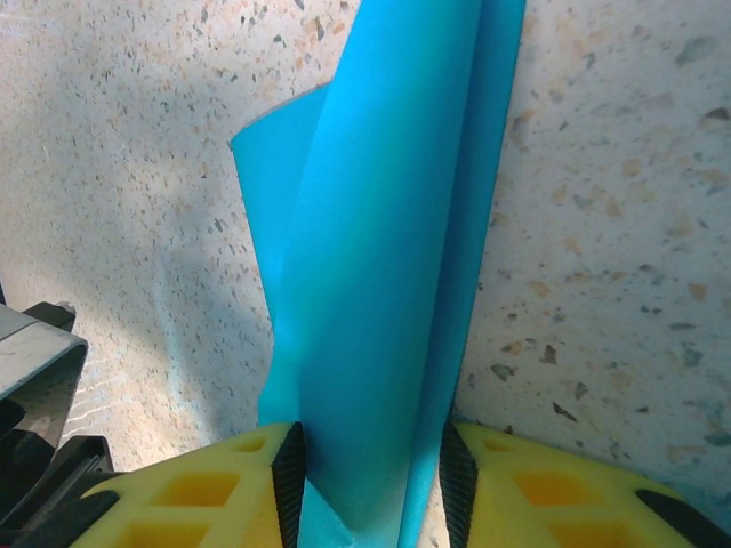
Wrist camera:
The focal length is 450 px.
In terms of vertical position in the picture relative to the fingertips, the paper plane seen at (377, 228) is further up.
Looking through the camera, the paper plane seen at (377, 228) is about 7.6 cm away.
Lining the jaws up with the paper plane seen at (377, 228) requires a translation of 0.0 cm to the right and 4.6 cm up.
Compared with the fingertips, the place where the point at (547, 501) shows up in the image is lower.
